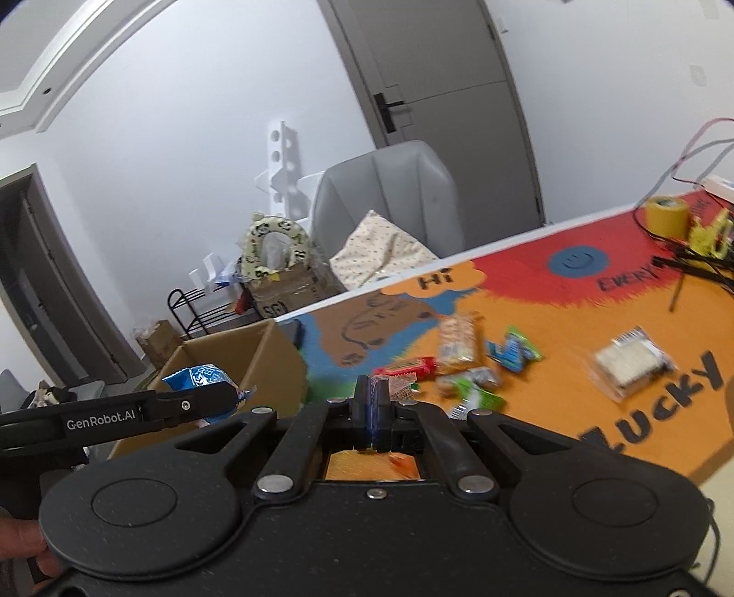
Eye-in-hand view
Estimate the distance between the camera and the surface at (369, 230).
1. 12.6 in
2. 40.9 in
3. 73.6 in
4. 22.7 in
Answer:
2
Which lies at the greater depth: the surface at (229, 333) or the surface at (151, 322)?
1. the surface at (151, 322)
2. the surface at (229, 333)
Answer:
1
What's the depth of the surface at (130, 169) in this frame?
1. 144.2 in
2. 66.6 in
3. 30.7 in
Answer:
2
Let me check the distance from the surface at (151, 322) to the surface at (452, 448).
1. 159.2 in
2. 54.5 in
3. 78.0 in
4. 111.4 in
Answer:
4
